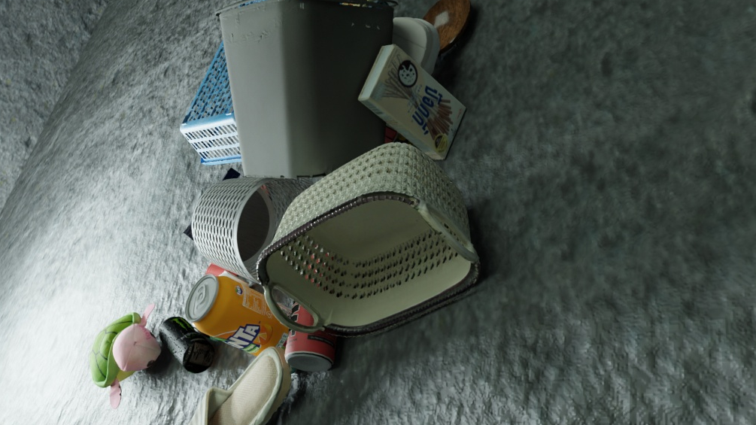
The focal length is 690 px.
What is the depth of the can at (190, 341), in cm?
110.4
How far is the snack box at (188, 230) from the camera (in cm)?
125.0
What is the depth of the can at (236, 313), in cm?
93.7
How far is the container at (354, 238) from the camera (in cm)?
79.9
